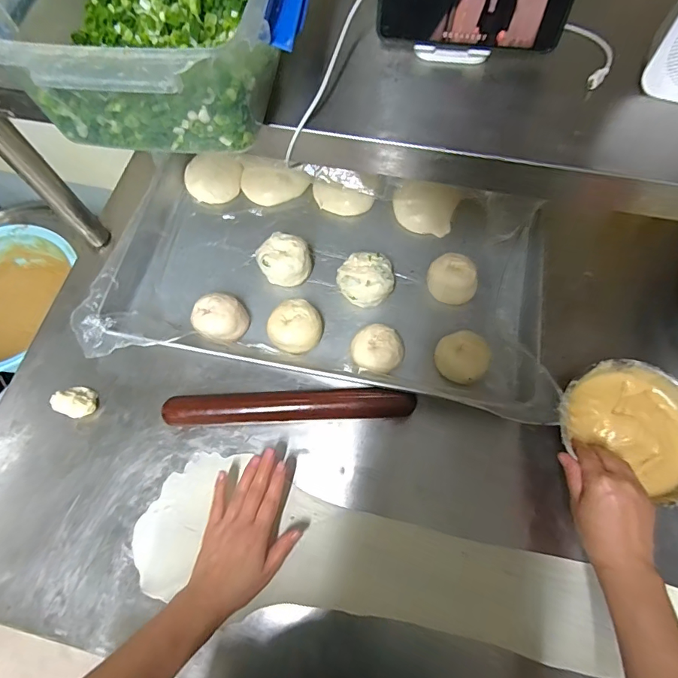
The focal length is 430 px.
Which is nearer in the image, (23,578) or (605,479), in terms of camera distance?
(605,479)

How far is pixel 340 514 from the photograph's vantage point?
21.20 inches

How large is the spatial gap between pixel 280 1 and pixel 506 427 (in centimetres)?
57.2

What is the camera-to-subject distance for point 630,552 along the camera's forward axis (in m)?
0.411

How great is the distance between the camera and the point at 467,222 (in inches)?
26.53

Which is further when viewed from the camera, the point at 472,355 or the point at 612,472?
the point at 472,355

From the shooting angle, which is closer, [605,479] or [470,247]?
[605,479]

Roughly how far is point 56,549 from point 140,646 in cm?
21.5

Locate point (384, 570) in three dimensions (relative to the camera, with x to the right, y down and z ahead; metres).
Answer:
(0.056, 0.287, 0.535)

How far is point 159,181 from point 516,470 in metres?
0.704

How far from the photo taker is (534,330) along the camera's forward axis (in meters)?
0.580

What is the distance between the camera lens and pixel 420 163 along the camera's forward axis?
665mm

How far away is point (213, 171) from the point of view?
71.5 cm

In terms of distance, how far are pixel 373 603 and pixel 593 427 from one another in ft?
1.122

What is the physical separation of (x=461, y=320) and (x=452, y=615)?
373 mm

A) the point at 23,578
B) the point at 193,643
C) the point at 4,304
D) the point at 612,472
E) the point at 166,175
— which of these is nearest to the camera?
the point at 193,643

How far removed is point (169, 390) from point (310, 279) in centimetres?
26.1

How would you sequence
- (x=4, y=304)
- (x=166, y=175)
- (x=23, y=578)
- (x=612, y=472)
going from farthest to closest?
(x=4, y=304) → (x=166, y=175) → (x=23, y=578) → (x=612, y=472)

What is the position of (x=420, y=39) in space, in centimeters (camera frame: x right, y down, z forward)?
(7.7, -28.1, 40.4)

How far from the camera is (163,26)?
407 mm

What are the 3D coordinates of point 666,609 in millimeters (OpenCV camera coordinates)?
(291, 241, 383)

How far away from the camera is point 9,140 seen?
1.651 feet

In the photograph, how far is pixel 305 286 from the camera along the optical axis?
0.657 metres
